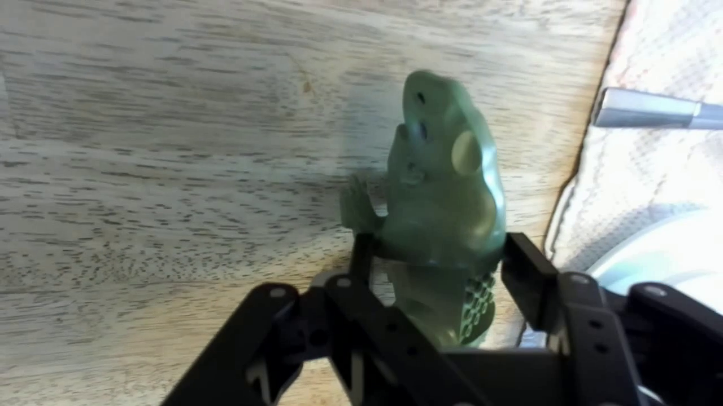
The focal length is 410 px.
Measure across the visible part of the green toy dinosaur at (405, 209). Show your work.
Real size ≈ 6.5 cm
Edge pixels: (340, 209), (505, 209)
Apparent size = 505 - 340 = 165 px
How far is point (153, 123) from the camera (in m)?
0.157
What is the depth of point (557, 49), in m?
0.187
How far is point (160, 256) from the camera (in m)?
0.182
